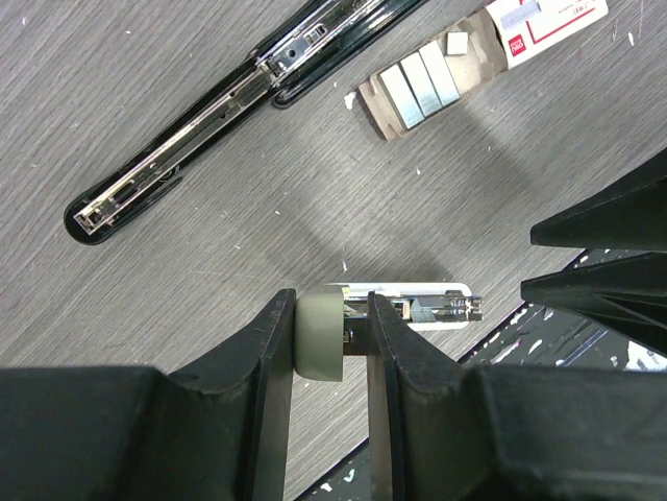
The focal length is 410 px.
The camera depth at the point at <356, 100> is 25 centimeters.
Of the pair the point at <139, 205> and the point at <608, 313>, the one farther out is the point at <139, 205>.
The point at <356, 100> and the point at <218, 192> are 10 centimeters apart.
Looking through the camera, the point at <516, 81> is about 26 centimeters away.
The distance from the point at <98, 102> to the point at <139, 205> is 7 centimeters.
The range from the camera to the point at <283, 262> is 27 centimeters.
